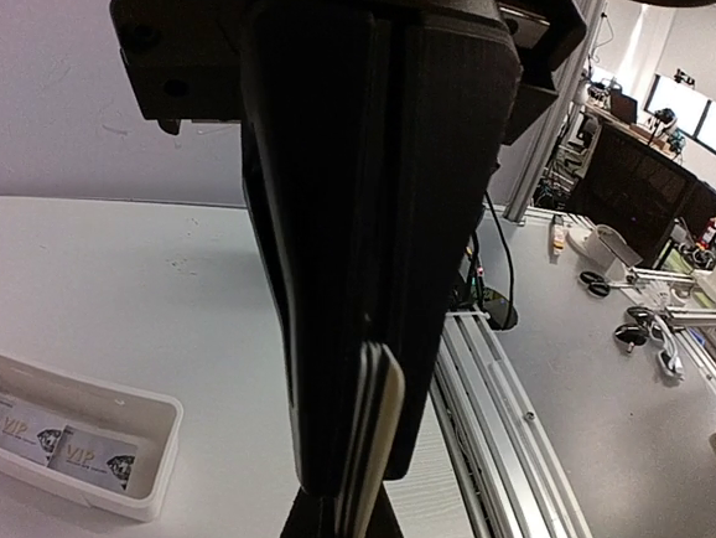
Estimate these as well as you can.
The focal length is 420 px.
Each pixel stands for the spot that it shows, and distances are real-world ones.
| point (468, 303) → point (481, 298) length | 24mm. |
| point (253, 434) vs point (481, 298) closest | Point (253, 434). |
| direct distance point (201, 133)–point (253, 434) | 464mm. |
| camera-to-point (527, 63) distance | 89mm. |
